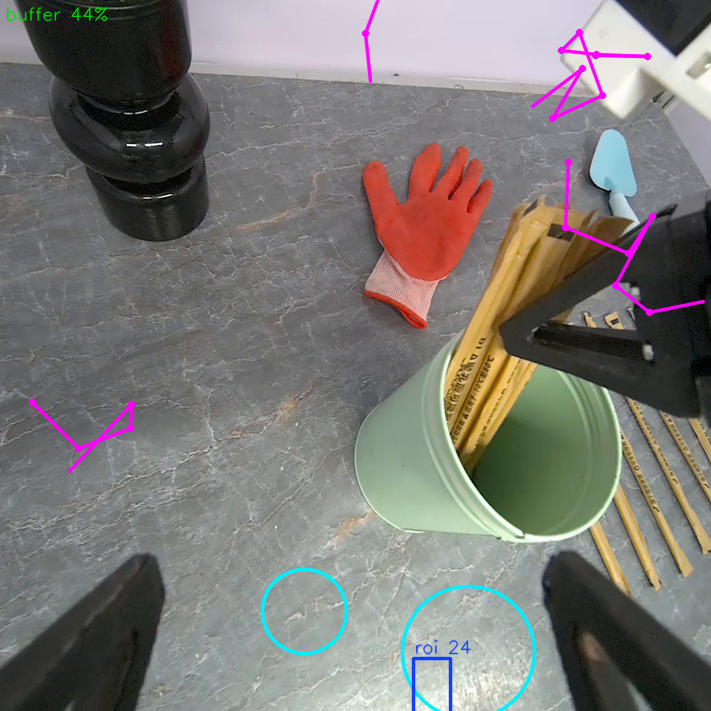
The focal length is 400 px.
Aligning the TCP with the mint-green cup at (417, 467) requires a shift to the right.
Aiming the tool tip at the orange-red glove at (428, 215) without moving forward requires 9 centimetres to the right and 2 centimetres up.
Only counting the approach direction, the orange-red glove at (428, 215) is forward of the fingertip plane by 38 centimetres.
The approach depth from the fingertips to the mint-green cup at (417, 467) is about 10 centimetres.
